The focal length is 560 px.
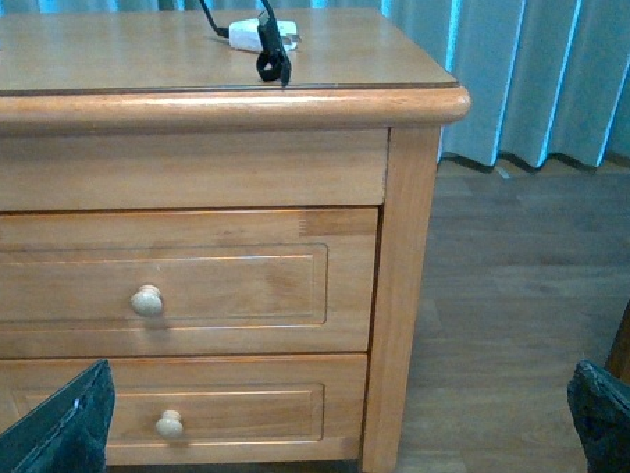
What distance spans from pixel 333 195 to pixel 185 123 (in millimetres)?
119

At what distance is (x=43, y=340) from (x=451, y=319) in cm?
65.7

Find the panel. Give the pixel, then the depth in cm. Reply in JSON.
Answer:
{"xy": [146, 299], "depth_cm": 42.8}

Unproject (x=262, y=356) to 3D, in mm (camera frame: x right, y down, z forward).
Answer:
(-48, 108, 494)

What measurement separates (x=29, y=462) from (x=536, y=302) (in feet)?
3.305

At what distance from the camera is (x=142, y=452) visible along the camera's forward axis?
21.63 inches

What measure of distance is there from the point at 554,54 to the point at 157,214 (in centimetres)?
126.7

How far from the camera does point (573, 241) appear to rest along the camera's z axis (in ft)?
3.850

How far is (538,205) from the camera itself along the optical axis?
1.329m

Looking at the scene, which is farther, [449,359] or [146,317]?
[449,359]

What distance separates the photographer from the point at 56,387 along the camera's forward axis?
494 millimetres

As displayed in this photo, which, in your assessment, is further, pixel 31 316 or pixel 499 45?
pixel 499 45

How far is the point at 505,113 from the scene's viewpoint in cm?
150.1

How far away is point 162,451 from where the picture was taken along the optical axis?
1.804 ft

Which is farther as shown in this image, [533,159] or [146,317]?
[533,159]

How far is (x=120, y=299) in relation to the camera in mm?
450

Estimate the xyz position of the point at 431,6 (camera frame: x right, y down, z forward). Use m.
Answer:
(0.272, -0.540, 1.324)

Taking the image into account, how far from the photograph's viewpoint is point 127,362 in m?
0.484
